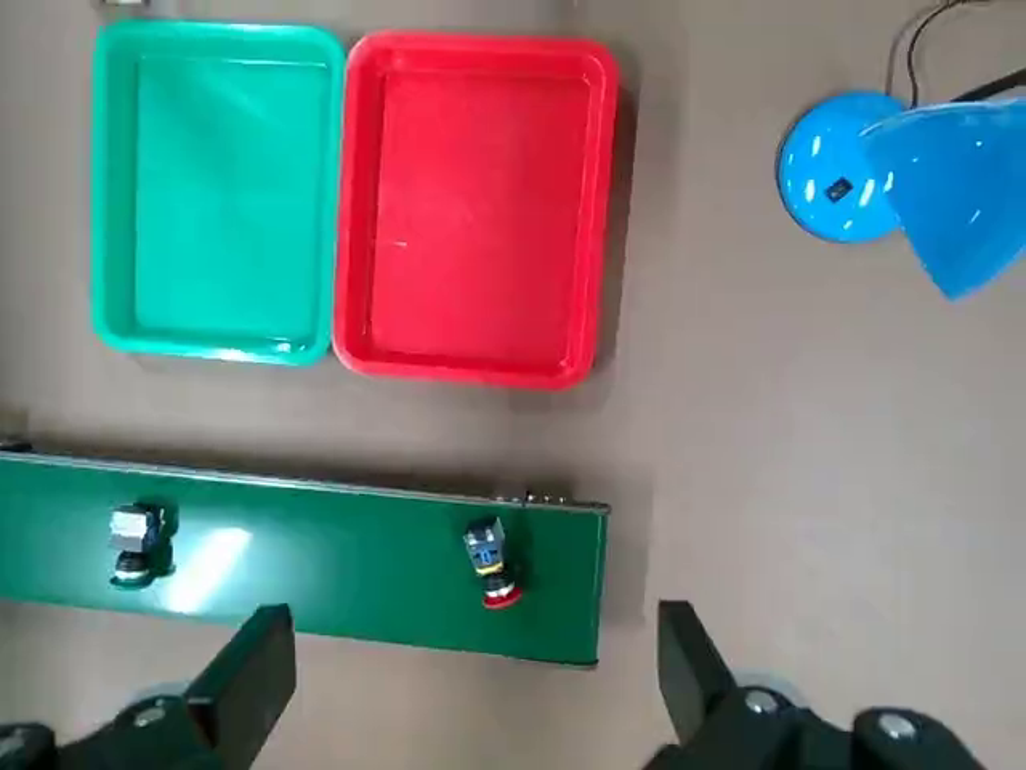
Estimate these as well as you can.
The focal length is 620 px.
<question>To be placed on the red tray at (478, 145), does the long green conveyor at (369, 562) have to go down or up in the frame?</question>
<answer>up</answer>
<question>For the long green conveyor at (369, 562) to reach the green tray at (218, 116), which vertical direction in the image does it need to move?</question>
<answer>up</answer>
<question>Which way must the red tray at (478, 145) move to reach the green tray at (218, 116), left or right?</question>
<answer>left</answer>
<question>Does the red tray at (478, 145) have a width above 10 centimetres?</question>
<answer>Yes.</answer>
